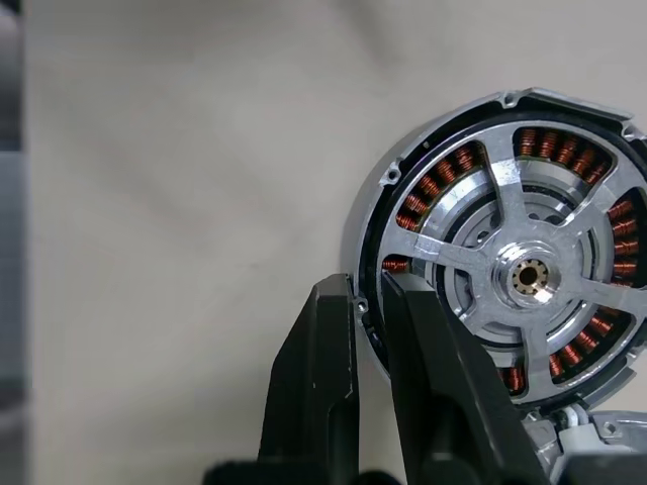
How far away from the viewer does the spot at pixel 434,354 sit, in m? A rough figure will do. 0.07 m.
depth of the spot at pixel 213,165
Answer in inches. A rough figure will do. 5 in.
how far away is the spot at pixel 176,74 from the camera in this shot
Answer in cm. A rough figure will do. 12 cm.
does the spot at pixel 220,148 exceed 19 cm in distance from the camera No.
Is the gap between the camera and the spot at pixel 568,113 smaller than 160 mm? Yes.
